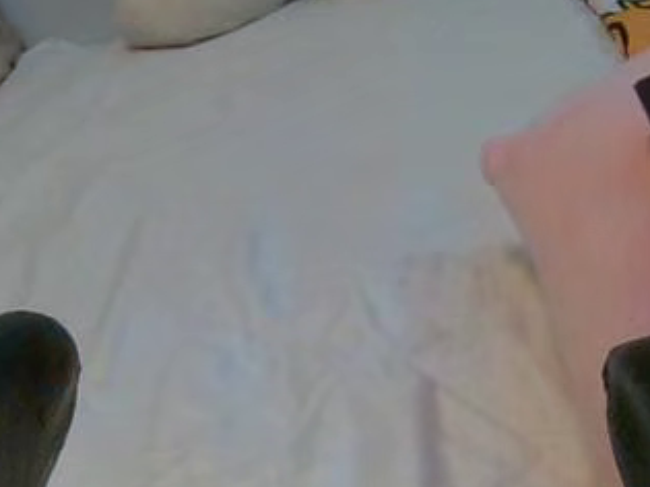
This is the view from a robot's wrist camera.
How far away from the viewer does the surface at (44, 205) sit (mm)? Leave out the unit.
739
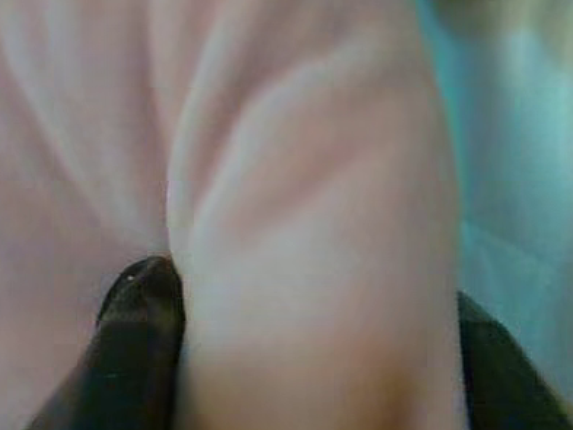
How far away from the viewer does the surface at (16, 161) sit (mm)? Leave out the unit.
97
